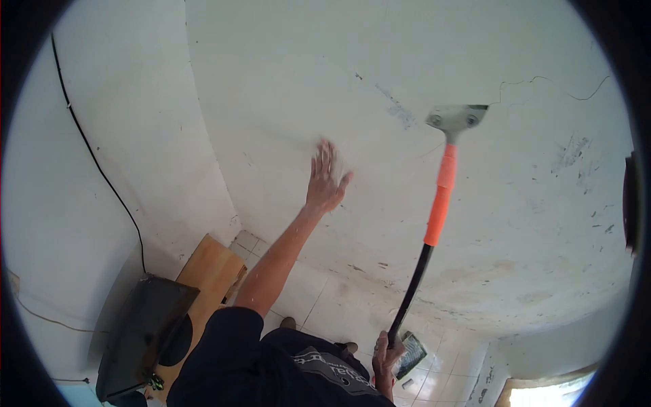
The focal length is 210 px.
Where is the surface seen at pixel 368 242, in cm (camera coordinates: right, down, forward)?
(19.0, 15.5, 82.8)

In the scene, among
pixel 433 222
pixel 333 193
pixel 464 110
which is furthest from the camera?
pixel 333 193

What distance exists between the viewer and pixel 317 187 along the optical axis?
0.517 metres

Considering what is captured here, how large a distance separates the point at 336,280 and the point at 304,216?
3.689 feet

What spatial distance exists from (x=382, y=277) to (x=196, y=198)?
1.044 m

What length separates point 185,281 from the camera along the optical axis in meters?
0.945

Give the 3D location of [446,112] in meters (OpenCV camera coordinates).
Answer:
(0.201, -0.147, 0.268)

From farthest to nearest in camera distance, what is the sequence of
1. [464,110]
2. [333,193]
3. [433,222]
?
[333,193], [433,222], [464,110]

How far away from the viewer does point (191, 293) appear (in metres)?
0.856

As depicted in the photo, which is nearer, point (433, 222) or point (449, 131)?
point (449, 131)

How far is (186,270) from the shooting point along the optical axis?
38.51 inches

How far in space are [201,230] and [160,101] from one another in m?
0.795

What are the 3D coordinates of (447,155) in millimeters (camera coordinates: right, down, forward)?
(197, -76, 276)

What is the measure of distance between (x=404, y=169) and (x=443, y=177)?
0.583ft

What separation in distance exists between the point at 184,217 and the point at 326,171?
750 mm

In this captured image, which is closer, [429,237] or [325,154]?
[429,237]

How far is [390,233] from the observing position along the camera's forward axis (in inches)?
27.79

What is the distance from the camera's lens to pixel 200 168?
2.613 feet

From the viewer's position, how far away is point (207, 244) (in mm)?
1081

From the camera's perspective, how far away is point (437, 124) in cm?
28.1

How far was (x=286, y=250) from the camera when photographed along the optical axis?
431 mm

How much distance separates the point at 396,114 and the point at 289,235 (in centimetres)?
33.1
